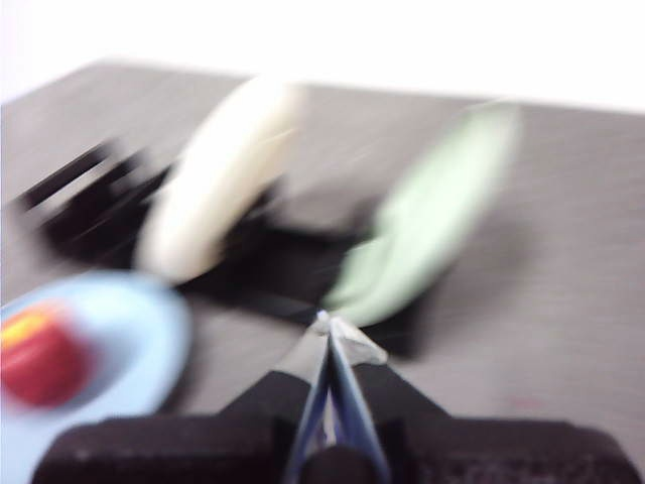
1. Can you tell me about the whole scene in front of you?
My gripper is pointing towards a black rack on a grey surface, with one cream and one pale green dish standing in it. To the left is a light blue plate with a rounded red and yellow object on it. The background is plain white, and the image is blurred.
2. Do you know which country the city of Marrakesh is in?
Marrakesh is in Morocco.
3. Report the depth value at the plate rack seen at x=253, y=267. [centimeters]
43.4 cm.
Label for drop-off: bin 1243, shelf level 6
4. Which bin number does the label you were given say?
The label says bin 1243.
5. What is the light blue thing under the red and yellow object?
It looks like a light blue plate.
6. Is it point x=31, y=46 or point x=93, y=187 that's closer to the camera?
Point x=93, y=187.
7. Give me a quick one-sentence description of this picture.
A blurry view past my gripper shows a black rack holding a cream plate and a pale green plate on a grey surface, with a light blue plate holding something red and yellow nearby.
